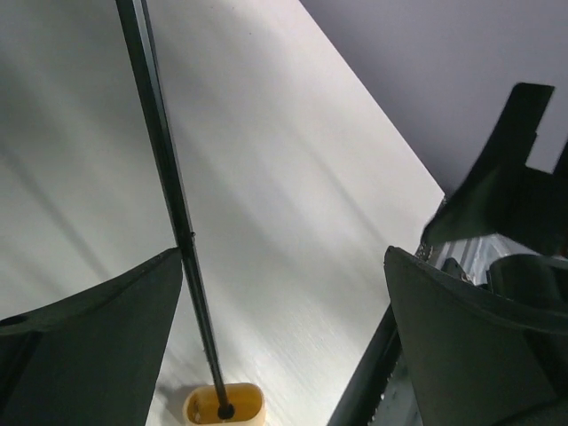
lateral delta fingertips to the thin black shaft Probably 0.038 m to the left.
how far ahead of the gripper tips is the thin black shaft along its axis Around 0.012 m forward.
